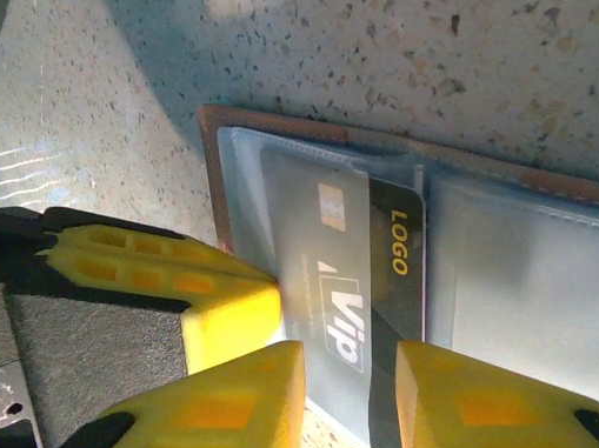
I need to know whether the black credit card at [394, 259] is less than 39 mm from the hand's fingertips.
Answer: yes
